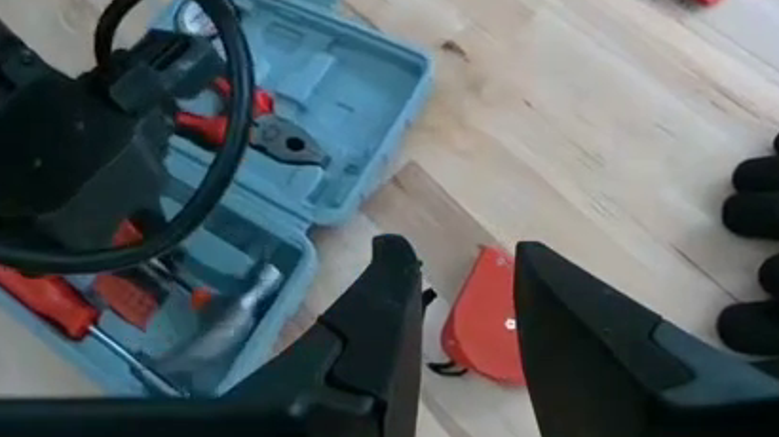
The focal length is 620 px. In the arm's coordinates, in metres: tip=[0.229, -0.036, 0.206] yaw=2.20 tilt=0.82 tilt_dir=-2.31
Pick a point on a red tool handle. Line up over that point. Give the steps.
Red tool handle: at (46, 295)
Spot straight below the gripper: (528, 392)
Offset right in the image ≈ -0.264 m
Offset up in the image ≈ 0.051 m
Image right, in the arm's axes = (cos(yaw), sin(yaw)) = (cos(2.20), sin(2.20)) = (-0.589, 0.808)
Image up, in the arm's axes = (-sin(yaw), cos(yaw)) = (-0.808, -0.589)
Move = offset right * image right + offset up * image up = -0.264 * (-0.589, 0.808) + 0.051 * (-0.808, -0.589) = (0.114, -0.243) m
Goal = tip + move = (0.229, -0.036) + (0.114, -0.243) = (0.343, -0.279) m
Distance to move = sqrt(0.114^2 + (-0.243)^2) = 0.268 m
Lined up already (within 0.02 m)? 0.268 >= 0.02, so no
